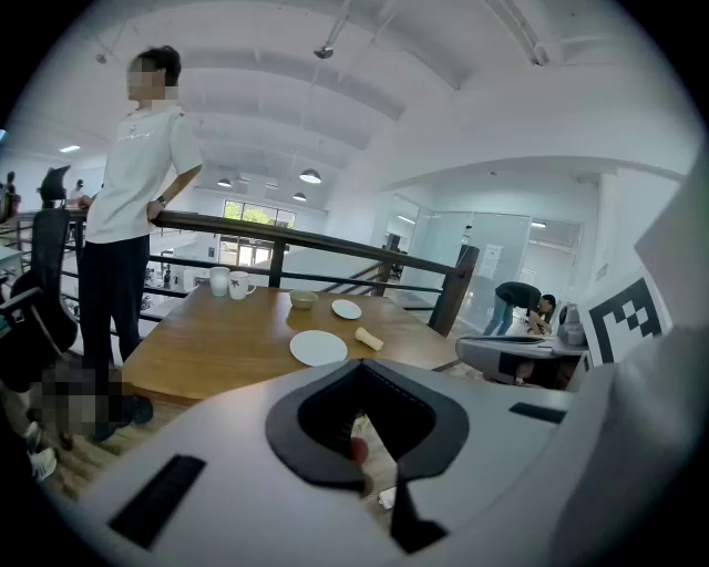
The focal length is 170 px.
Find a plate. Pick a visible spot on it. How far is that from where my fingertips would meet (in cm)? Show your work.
Where the fingertips would meet: pixel (368, 359), depth ≈ 11.0 cm
Plate: pixel (319, 347), depth ≈ 43.2 cm
Forward = object depth - fingertip depth = 43.2 - 11.0 = 32.2 cm
Right of the fingertips ≈ -11.1 cm
Down from the fingertips ≈ 12.2 cm
Total distance = √(forward² + right² + down²) = √(32.2² + (-11.1)² + 12.2²) = 36.2 cm
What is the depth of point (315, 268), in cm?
225.7
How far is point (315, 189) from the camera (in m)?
4.536
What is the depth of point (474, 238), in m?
3.300
